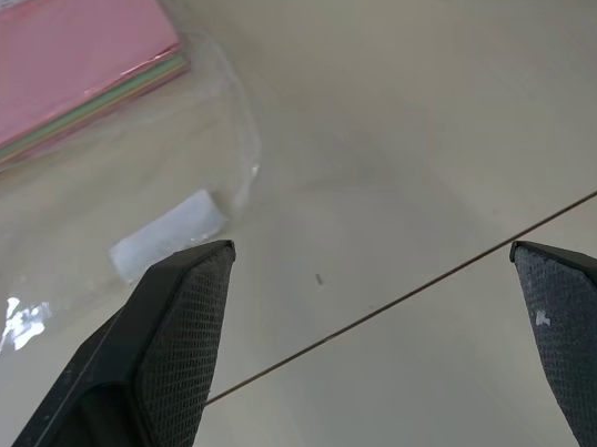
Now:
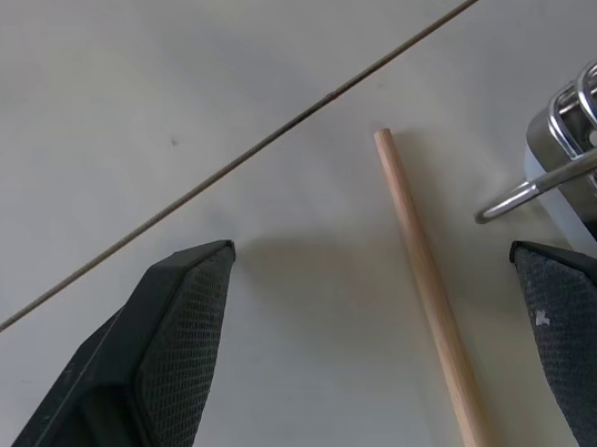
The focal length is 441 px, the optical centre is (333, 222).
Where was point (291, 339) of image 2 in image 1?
hidden
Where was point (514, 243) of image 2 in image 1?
on the gripper
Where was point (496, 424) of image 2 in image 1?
out of view
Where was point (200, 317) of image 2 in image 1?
on the gripper
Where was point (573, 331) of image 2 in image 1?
on the gripper
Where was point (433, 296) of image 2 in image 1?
out of view
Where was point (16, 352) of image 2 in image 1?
[373, 330]
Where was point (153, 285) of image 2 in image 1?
on the gripper
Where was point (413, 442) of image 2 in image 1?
out of view
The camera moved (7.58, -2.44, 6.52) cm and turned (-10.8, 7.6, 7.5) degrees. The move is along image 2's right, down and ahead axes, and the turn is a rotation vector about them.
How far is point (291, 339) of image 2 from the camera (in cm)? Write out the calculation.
In image 1: hidden, so can't triangulate
Estimated depth ≈ 10.6 cm
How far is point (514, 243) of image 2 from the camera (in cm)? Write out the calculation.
In image 1: it moves with the camera, so can't triangulate
Estimated depth ≈ 10.8 cm
